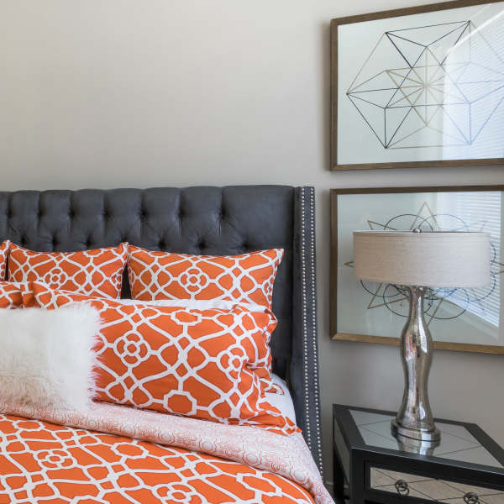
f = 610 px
[request] Do you know how wide the table lamp is, in metres? Leave out the unit.
[reply] 0.42
[request] For this image, determine the depth of the orange geometric pillow at column 178, row 360. I need it in metres. Leave out the unit.
[reply] 1.78
[request] Tell which of the table lamp and the silver lamp stand is physically bigger.
[reply] table lamp
[request] Estimate the actual length of the orange geometric pillow at column 178, row 360. I need it in metres. Leave out the unit.
[reply] 0.85
[request] What's the distance from my viewpoint to the table lamp, in metres? Leave out the unit.
[reply] 1.90
